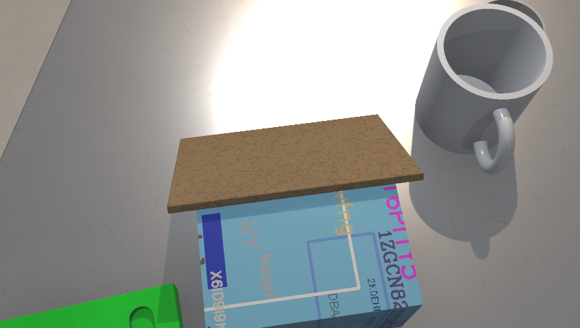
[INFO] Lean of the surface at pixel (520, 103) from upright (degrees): 1
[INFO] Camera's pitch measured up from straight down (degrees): 24
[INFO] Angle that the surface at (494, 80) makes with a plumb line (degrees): 1
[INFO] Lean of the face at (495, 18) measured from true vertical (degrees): 0
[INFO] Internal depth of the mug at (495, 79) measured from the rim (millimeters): 81
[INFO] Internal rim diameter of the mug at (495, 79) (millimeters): 66
